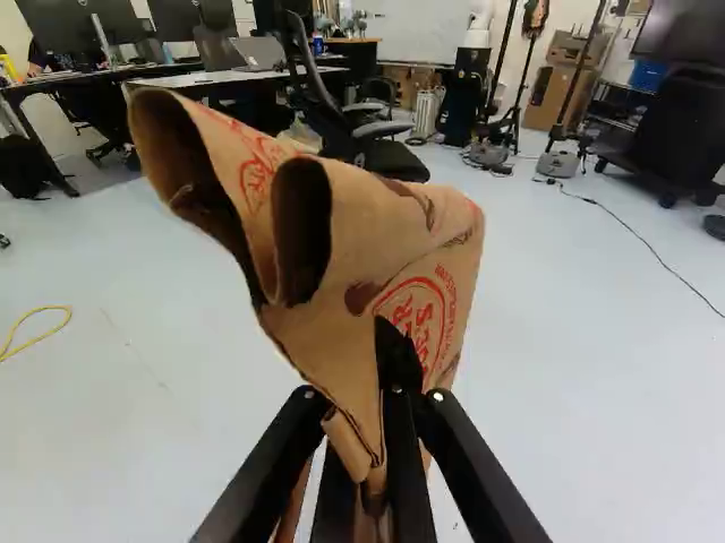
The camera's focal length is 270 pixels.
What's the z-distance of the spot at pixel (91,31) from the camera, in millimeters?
1802 millimeters.
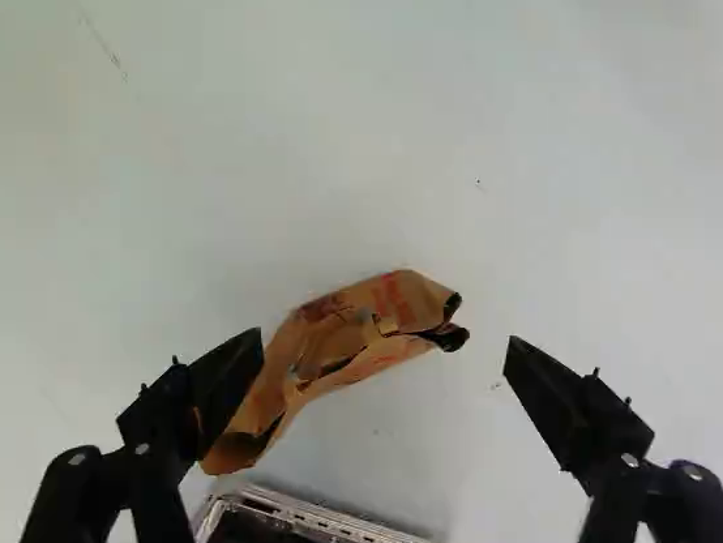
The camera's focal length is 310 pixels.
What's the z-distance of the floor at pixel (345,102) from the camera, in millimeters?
700 millimeters.
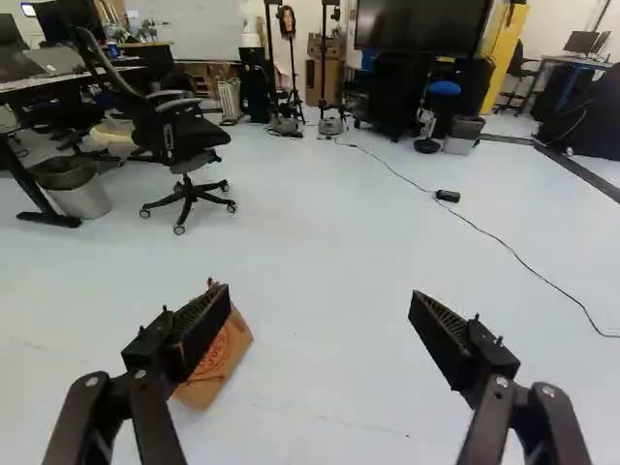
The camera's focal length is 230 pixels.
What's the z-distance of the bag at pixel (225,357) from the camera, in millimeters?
875 millimeters.
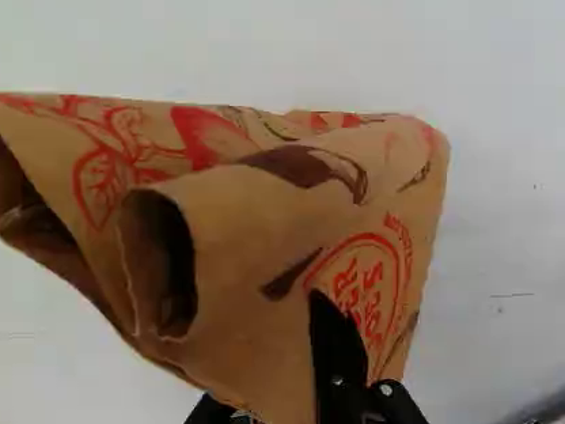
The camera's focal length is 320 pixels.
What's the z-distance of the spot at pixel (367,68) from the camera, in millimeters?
383 millimeters.
